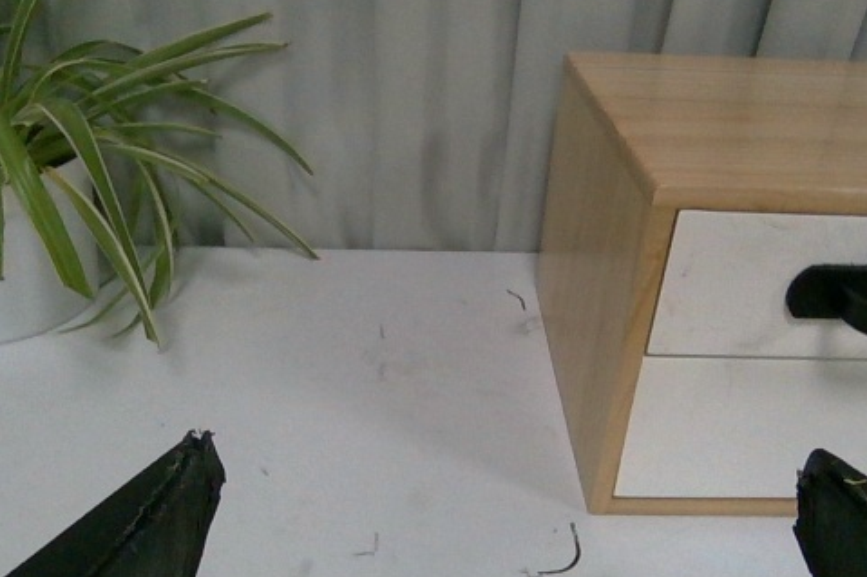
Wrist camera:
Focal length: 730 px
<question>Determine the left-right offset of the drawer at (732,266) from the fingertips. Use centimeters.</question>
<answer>right 13.2</answer>
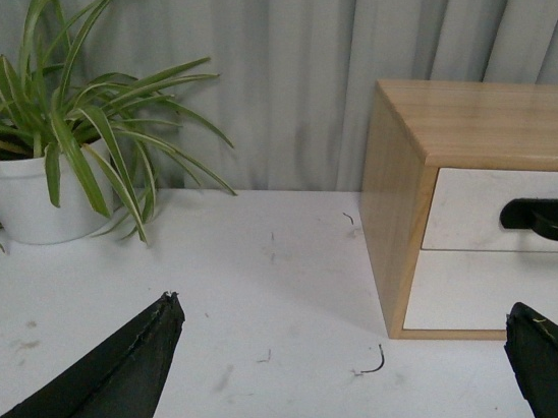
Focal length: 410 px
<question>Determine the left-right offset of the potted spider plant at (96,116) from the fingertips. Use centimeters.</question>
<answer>left 23.9</answer>
